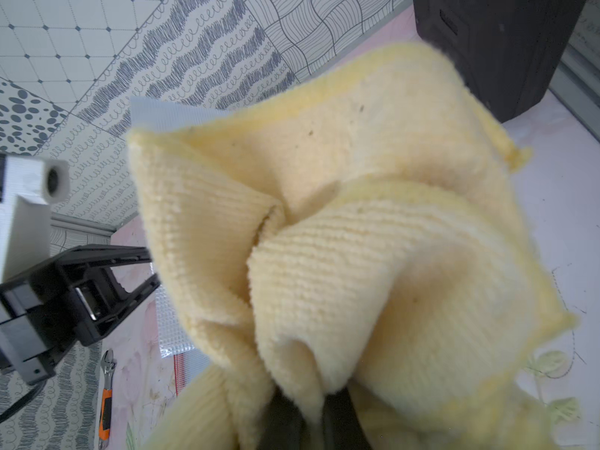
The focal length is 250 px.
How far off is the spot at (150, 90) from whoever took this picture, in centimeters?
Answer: 52.3 centimeters
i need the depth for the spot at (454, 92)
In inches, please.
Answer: 2.1 inches
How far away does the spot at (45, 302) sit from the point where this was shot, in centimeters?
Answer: 17.7 centimeters
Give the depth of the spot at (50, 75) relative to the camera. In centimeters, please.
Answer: 47.7 centimeters
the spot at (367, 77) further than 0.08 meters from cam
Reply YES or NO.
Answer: NO
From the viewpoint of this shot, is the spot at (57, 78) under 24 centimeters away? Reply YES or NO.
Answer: NO
